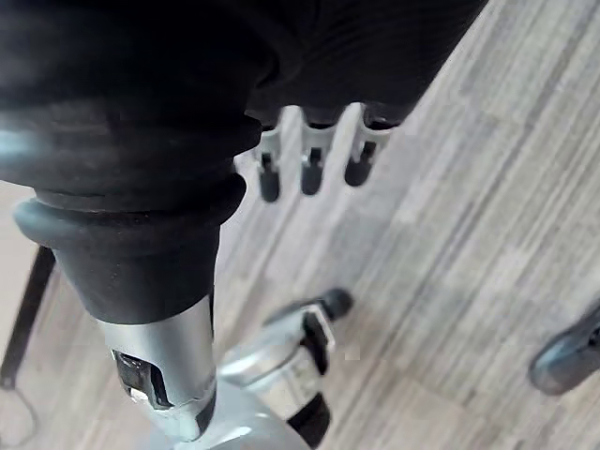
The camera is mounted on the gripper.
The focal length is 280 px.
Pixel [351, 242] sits 52.6 cm from the camera.
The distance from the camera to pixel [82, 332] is 68.0 cm.
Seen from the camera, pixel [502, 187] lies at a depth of 45.9 cm.
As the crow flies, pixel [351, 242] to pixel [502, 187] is 25.9 cm.
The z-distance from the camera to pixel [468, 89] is 47.2 cm.
